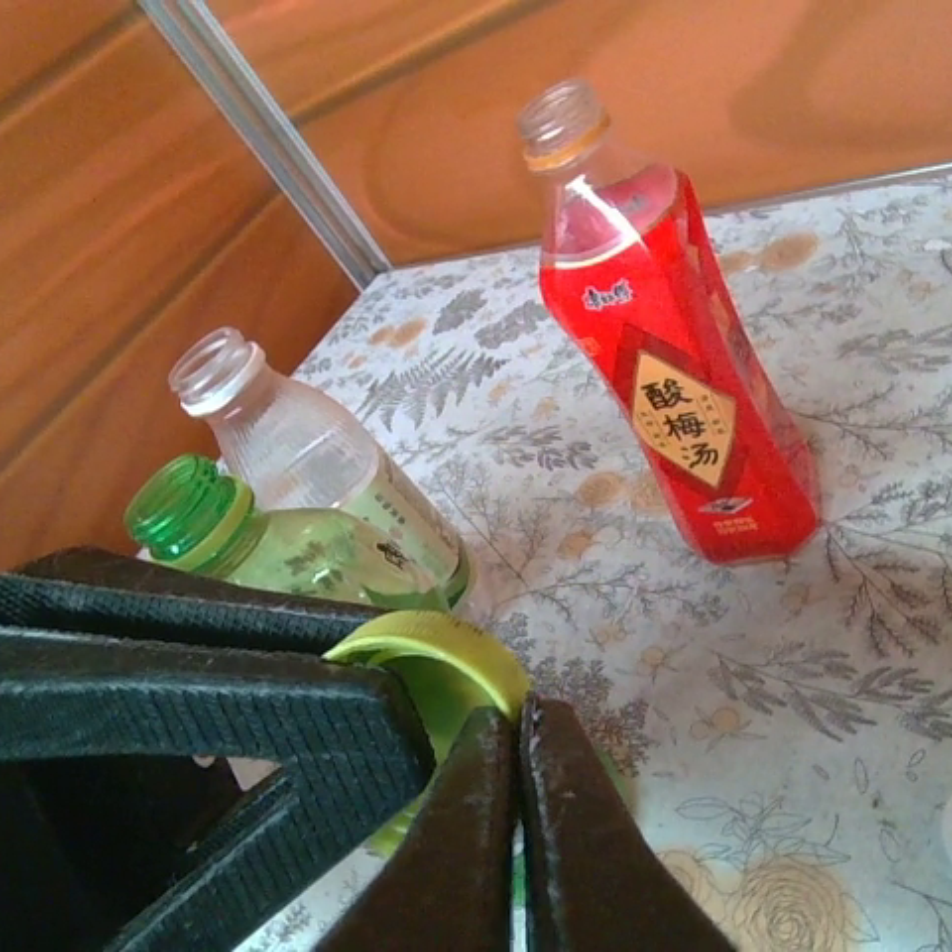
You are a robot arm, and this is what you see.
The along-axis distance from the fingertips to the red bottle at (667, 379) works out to 20.1cm.
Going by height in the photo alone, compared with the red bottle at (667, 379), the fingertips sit lower.
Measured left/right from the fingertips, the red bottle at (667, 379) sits 5.9cm to the right.
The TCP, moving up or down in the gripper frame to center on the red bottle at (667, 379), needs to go 2.3cm down.
